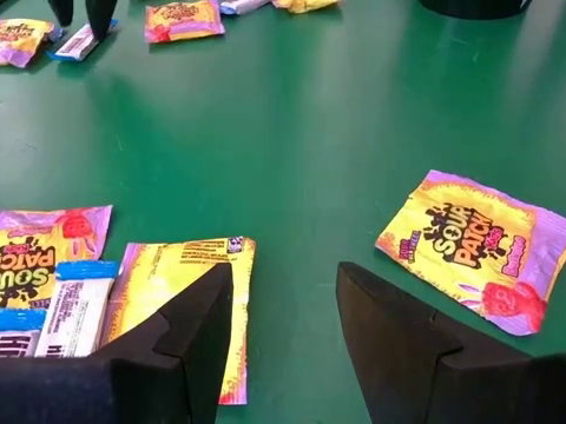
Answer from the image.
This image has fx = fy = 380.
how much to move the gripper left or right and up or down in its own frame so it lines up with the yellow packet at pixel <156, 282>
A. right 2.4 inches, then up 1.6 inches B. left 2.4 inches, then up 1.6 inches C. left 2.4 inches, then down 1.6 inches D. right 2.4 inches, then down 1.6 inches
C. left 2.4 inches, then down 1.6 inches
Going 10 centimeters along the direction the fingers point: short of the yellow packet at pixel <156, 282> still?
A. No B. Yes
A. No
